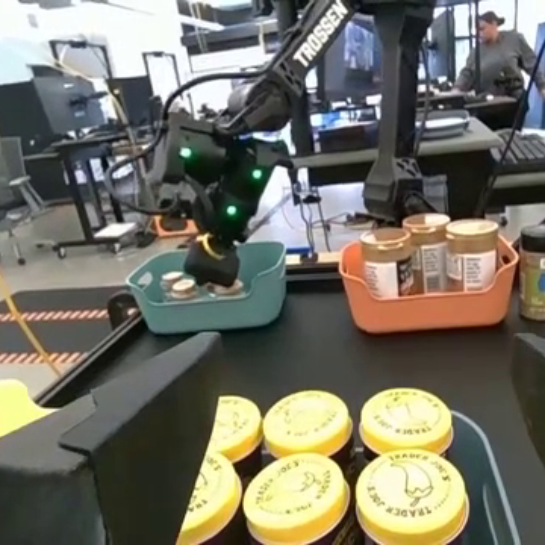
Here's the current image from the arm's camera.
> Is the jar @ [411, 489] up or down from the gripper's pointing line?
Move down.
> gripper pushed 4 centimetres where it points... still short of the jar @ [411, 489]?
Yes.
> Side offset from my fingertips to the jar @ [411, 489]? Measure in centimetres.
Close to 2.8 centimetres to the right.
